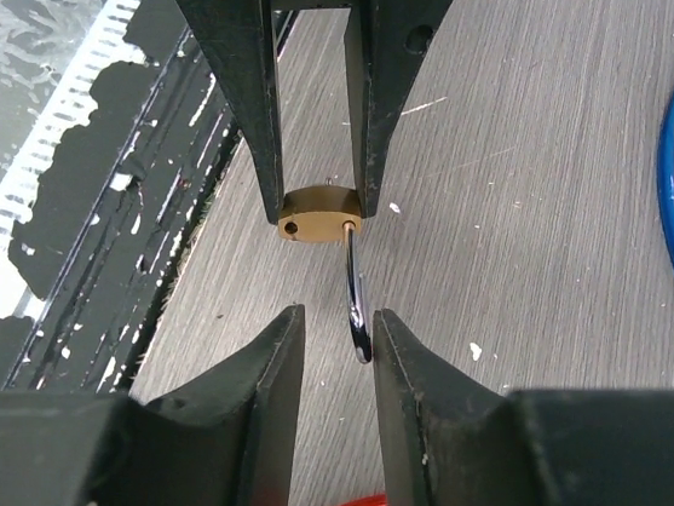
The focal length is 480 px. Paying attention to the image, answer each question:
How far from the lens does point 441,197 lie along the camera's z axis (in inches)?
12.76

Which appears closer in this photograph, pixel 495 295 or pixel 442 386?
pixel 442 386

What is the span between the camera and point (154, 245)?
0.308m

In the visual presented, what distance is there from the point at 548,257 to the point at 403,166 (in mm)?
115

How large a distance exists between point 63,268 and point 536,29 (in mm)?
383

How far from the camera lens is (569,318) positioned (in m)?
0.301

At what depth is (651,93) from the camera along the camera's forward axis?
1.165 feet

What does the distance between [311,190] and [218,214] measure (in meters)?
0.147

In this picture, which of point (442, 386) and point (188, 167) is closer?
point (442, 386)

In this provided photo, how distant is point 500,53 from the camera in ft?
1.188

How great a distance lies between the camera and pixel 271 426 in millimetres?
84

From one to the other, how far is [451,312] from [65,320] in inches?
9.42

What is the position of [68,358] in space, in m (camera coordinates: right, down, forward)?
(-0.161, 0.064, 0.285)

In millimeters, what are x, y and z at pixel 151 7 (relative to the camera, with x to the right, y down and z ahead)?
(-140, -185, 362)

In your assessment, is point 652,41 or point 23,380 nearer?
point 23,380

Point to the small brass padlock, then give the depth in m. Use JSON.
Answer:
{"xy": [317, 223], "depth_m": 0.173}

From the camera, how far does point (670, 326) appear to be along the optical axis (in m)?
0.301

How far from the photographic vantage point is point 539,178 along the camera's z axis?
33.1cm
